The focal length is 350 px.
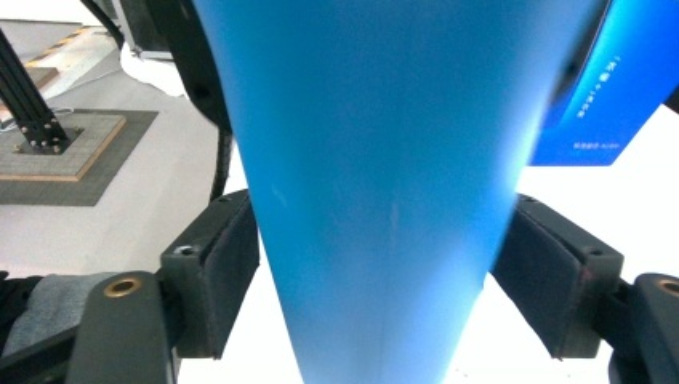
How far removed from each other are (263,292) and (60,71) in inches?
88.05

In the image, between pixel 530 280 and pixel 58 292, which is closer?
pixel 530 280

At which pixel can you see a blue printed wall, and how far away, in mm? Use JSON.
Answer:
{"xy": [609, 96], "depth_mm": 295}

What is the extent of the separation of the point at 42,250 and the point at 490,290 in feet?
4.194

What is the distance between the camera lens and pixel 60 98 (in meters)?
1.648

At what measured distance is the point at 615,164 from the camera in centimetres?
36.3

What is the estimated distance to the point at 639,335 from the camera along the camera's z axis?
0.056m

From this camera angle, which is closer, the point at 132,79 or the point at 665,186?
the point at 665,186

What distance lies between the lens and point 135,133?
1472mm

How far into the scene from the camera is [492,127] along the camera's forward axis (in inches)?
2.38

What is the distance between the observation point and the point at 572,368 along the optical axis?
209 millimetres

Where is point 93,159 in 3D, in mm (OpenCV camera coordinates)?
(-945, -125, 1333)

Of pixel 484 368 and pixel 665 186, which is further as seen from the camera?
pixel 665 186

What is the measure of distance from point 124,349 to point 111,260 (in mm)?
1178

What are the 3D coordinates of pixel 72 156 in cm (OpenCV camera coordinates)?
(-102.1, -13.6, 132.7)

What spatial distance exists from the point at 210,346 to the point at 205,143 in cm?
149.5

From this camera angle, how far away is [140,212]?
3.814 feet

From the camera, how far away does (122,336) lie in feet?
0.167
